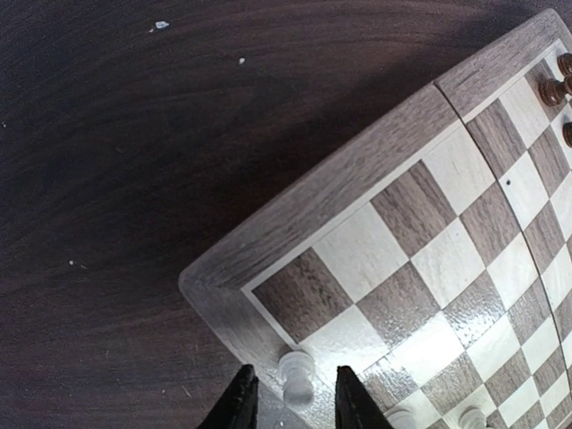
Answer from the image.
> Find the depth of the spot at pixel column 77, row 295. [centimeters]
approx. 13.9 centimeters
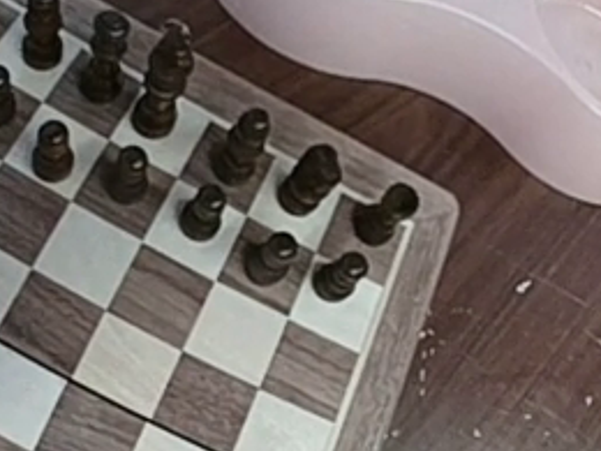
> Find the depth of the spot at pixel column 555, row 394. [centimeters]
approx. 34.5 centimeters
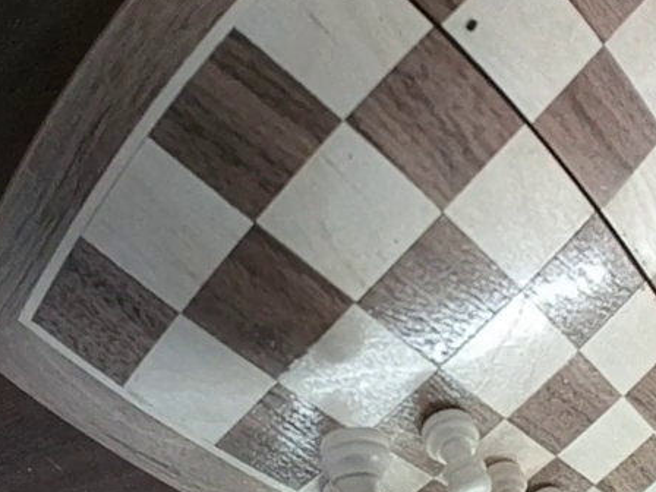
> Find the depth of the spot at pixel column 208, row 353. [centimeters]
approx. 12.0 centimeters
